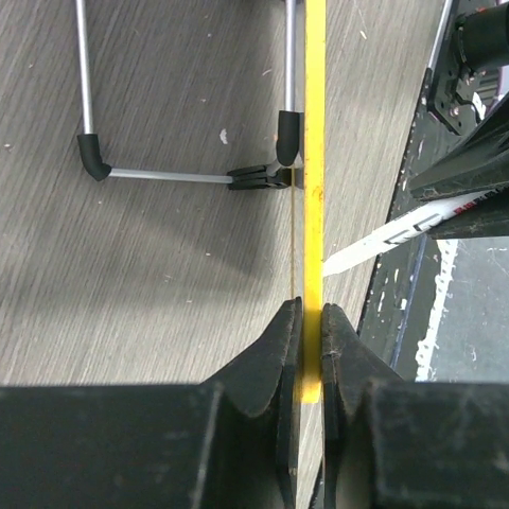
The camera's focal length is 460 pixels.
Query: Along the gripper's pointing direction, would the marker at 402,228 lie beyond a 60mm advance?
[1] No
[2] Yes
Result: 1
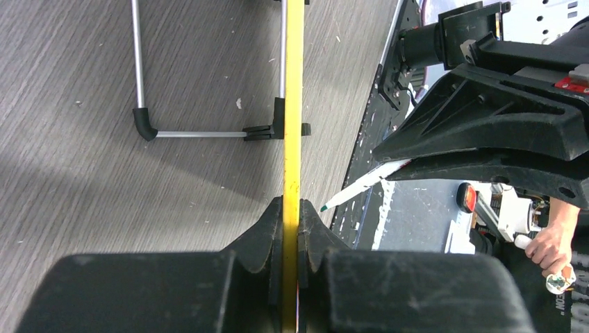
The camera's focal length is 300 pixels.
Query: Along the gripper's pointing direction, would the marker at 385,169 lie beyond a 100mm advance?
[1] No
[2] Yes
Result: 1
